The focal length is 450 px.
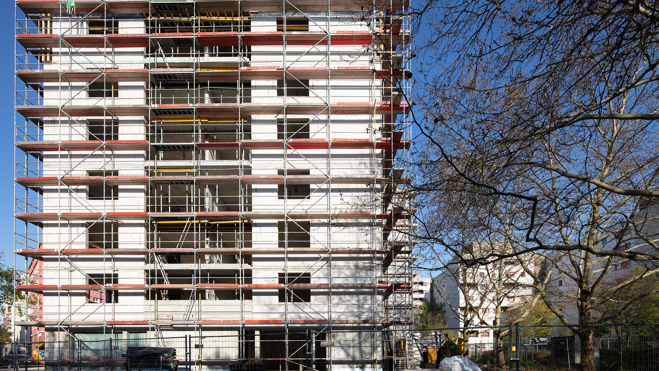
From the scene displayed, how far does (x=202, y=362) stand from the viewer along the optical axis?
18219 mm

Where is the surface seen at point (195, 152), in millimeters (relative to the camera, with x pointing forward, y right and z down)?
(21859, -6453, -1582)

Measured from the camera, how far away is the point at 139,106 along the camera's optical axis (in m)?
20.3

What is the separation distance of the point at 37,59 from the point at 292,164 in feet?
47.6

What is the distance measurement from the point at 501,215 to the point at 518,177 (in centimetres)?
897

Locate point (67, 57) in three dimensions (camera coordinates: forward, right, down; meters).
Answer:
(21.91, -12.65, -6.18)

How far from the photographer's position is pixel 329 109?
20328 millimetres

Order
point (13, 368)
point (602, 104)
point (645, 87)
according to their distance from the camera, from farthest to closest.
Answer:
1. point (13, 368)
2. point (645, 87)
3. point (602, 104)

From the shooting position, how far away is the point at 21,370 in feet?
65.8

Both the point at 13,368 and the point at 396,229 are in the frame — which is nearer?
the point at 396,229

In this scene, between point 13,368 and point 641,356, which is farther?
point 13,368

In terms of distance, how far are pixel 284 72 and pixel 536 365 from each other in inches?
581

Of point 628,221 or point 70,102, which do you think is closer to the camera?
point 628,221

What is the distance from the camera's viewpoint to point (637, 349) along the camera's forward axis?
12281mm

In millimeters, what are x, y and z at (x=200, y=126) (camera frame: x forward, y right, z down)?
(21516, -6117, -2782)

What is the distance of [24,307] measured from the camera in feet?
71.1

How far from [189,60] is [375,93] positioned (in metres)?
8.73

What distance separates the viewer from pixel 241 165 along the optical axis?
20484mm

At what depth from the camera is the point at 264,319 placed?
19516 millimetres

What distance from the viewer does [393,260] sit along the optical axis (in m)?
19.8

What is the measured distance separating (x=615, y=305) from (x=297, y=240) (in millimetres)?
21202

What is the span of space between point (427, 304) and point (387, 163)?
48.6 m

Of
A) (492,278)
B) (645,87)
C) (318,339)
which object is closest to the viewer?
(645,87)
